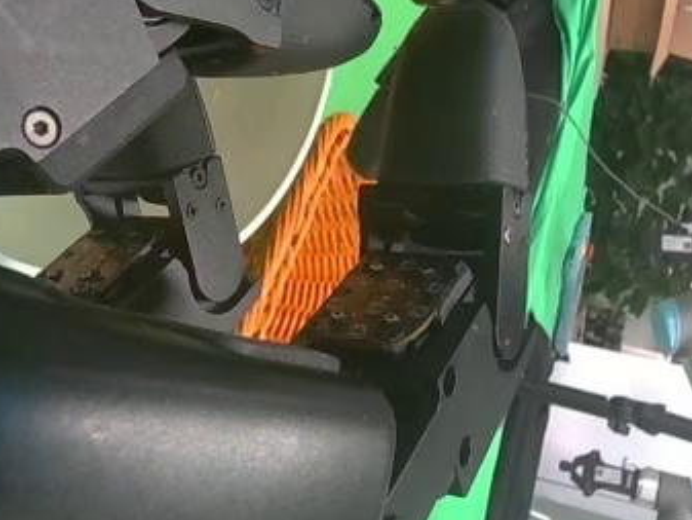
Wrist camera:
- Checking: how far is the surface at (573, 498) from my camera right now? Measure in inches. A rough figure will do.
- 58 in
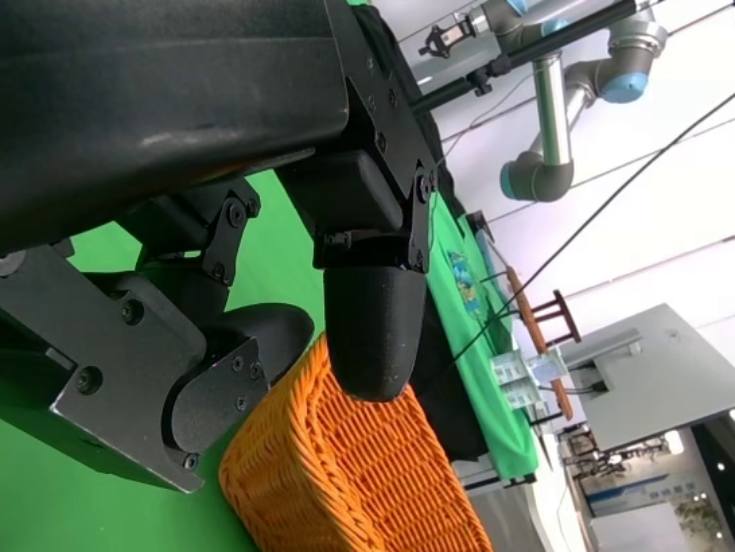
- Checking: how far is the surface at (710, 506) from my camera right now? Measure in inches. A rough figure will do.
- 190 in
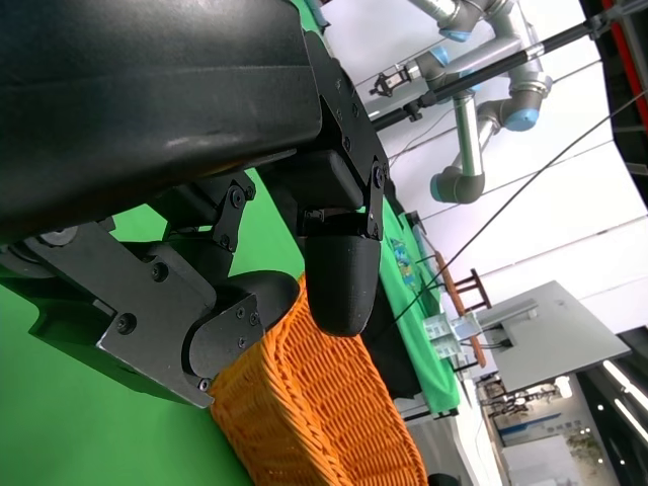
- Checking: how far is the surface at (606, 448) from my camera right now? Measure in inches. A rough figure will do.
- 184 in
